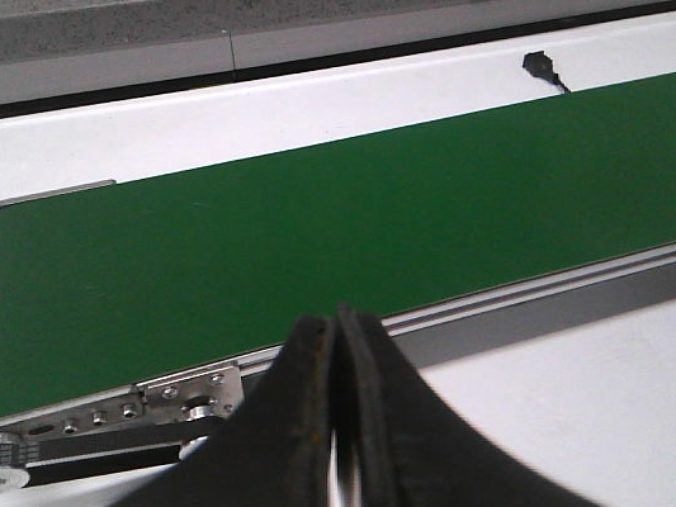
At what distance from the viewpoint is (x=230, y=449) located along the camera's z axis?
7.3 cm

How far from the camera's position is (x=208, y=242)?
380 mm

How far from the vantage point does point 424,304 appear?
13.83 inches

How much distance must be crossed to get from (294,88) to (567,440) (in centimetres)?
38.2

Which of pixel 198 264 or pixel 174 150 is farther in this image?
pixel 174 150

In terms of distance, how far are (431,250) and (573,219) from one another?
9.4cm

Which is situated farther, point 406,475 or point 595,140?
point 595,140

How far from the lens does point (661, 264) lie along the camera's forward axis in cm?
38.8

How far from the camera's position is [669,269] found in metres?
0.40

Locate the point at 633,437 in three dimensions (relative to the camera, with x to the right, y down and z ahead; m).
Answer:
(0.172, 0.107, 0.375)

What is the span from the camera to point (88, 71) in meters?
0.55

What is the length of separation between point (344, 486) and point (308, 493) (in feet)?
0.15

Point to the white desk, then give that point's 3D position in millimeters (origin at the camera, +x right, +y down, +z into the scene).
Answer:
[585, 406], at (149, 92, 387)

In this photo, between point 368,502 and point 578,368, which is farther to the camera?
point 578,368

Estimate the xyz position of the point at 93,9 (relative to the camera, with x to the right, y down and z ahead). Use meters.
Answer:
(-0.200, -0.199, 0.498)

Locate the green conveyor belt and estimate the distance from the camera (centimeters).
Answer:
(306,230), 38.6 centimeters

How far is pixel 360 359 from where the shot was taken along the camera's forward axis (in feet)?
0.32

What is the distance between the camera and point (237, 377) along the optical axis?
1.104 feet

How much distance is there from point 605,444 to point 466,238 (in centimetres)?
14.2
